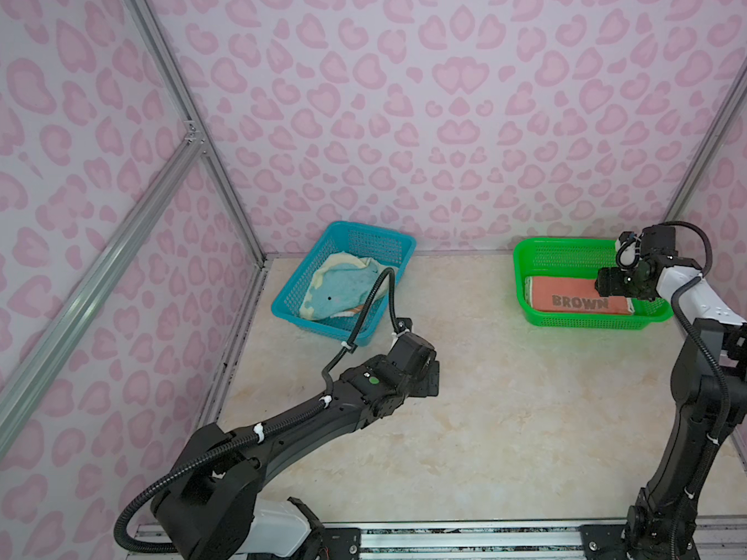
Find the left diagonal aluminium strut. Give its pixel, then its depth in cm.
(60, 338), 58.1 cm
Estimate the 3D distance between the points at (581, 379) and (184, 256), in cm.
96.1
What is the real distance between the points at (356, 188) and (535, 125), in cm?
48.1
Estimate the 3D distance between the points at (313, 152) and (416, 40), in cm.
35.6
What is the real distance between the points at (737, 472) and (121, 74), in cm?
140.8
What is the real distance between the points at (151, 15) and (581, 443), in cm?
119.4
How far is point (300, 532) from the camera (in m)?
0.622
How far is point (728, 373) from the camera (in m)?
0.565
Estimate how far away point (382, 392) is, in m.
0.601
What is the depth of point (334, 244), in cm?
117.6
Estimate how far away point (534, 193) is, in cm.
111.2
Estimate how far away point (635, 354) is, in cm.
101.5
